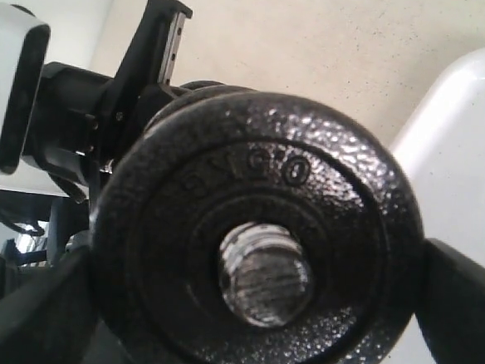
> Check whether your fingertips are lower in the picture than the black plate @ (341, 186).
yes
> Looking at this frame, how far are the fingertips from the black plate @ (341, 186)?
3.8 cm
